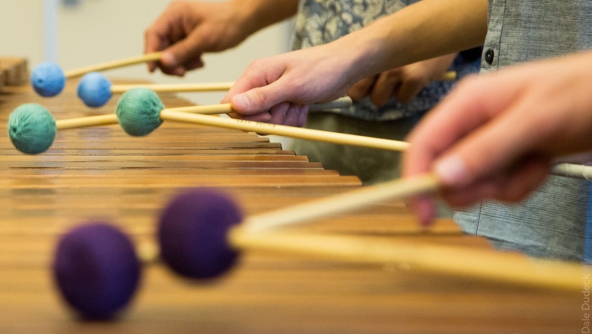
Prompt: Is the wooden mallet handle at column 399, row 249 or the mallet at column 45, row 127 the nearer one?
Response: wooden mallet handle

